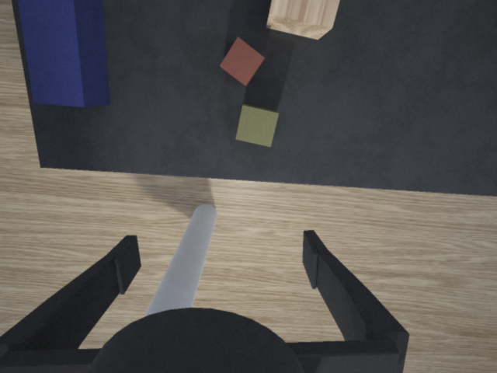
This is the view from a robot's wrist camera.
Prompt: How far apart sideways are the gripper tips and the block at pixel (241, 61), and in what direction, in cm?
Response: 1.3 cm to the right

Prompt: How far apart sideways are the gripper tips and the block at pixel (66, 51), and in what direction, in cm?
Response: 13.3 cm to the left

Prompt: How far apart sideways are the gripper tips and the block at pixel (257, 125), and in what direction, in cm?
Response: 2.8 cm to the right

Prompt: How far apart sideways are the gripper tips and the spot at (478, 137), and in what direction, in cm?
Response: 26.7 cm to the right

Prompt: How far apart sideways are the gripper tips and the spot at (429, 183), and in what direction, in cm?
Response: 22.4 cm to the right

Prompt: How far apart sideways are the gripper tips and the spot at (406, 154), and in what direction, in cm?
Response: 19.3 cm to the right

